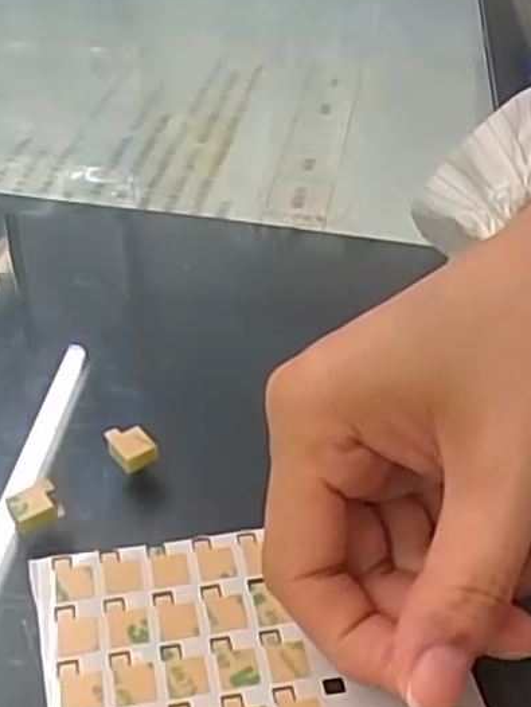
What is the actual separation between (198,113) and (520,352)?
0.26 metres

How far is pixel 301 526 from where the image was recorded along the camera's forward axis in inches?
6.88

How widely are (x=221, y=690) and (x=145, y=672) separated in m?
0.02

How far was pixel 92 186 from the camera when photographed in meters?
0.34

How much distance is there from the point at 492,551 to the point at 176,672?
77 mm

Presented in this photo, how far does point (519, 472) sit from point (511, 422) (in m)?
0.01

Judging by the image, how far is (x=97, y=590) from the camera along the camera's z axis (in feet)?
0.66

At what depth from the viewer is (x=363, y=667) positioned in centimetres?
17.3

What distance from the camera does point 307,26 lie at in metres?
0.98

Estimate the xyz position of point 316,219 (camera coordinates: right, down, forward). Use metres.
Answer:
(0.020, -0.053, 0.340)

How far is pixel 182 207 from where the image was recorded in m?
0.34

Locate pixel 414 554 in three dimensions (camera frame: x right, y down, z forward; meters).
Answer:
(0.036, 0.049, 0.199)

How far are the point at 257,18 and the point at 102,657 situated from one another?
91.3cm

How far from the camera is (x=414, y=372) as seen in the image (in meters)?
0.17

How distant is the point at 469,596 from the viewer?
0.16 meters

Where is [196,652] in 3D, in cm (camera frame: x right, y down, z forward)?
(-1.6, 7.1, 19.0)

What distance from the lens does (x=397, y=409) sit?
0.573ft

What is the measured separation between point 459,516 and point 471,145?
0.13 meters
